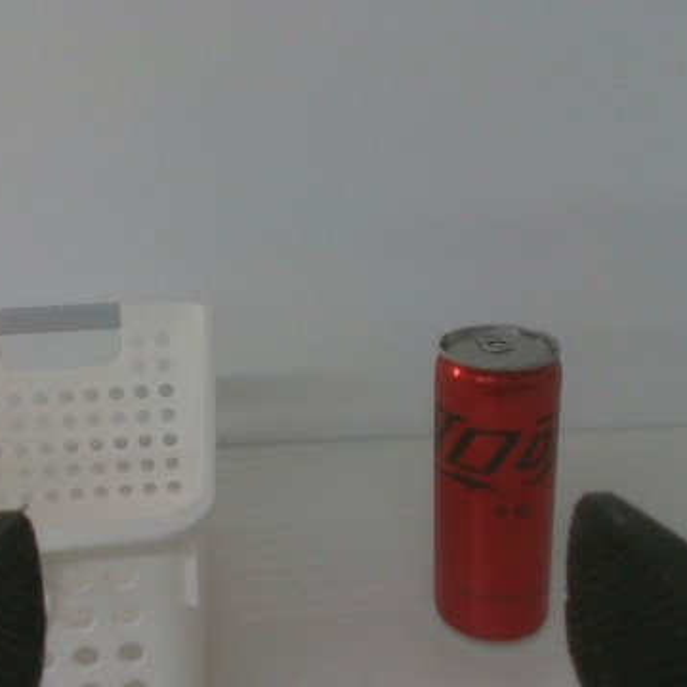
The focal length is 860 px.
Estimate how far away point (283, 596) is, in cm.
49.4
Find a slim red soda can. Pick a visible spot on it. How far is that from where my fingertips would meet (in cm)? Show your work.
Where the fingertips would meet: at (305, 568), depth ≈ 11.9 cm
Slim red soda can: at (499, 483), depth ≈ 39.5 cm
Forward = object depth - fingertip depth = 39.5 - 11.9 = 27.6 cm
Right of the fingertips ≈ 9.8 cm
Down from the fingertips ≈ 3.3 cm
Total distance = √(forward² + right² + down²) = √(27.6² + 9.8² + 3.3²) = 29.5 cm
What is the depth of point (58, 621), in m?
0.30
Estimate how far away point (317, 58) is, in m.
0.56
